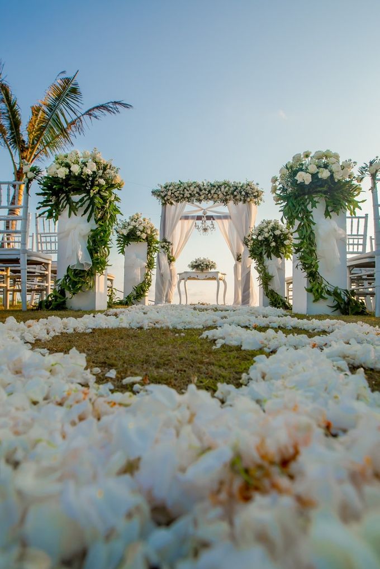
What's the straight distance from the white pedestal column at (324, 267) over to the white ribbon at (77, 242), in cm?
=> 249.3 centimetres or so.
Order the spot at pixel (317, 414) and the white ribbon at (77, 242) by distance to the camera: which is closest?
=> Going with the spot at pixel (317, 414).
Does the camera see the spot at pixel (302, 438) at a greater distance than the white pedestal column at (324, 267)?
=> no
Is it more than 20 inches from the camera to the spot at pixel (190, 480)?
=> yes
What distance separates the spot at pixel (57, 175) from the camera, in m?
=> 3.811 metres.
